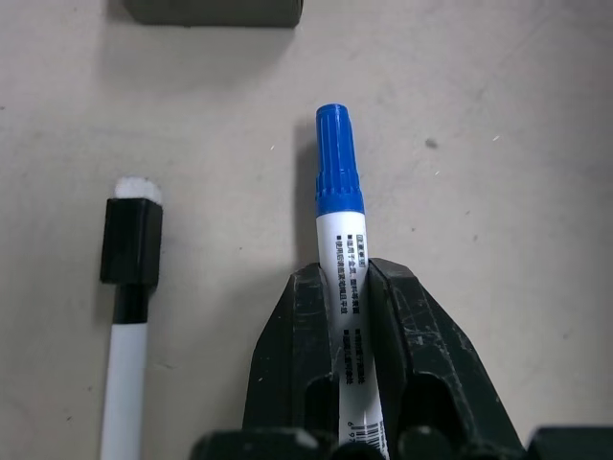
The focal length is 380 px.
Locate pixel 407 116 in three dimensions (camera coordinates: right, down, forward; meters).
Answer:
(0.034, -0.039, 0.126)

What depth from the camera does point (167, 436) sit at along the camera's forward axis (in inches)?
4.07

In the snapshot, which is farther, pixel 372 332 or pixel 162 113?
pixel 162 113

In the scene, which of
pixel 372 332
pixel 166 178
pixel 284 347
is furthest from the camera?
pixel 166 178

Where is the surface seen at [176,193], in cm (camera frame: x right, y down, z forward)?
(-4.1, -1.2, 11.9)

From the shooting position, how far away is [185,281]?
11.3 cm

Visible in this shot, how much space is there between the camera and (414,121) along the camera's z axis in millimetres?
125

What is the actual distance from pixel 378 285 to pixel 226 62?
9.1 centimetres

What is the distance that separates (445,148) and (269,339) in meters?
0.089

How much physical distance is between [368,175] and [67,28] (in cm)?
11.6

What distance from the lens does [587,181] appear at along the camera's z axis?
124 millimetres

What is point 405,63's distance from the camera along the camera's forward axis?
12.9 centimetres

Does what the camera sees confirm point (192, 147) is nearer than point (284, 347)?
No

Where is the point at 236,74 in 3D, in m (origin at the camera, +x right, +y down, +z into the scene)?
(-0.023, -0.053, 0.126)

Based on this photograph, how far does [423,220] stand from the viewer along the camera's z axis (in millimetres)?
119

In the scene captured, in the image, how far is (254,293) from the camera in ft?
0.368

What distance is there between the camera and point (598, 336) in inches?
4.42

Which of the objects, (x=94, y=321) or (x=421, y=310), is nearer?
(x=421, y=310)

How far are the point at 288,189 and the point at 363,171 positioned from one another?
25 millimetres

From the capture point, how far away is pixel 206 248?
116mm

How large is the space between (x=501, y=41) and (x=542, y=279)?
8.5 centimetres

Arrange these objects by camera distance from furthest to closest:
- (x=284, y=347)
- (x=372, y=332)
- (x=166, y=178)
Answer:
1. (x=166, y=178)
2. (x=372, y=332)
3. (x=284, y=347)
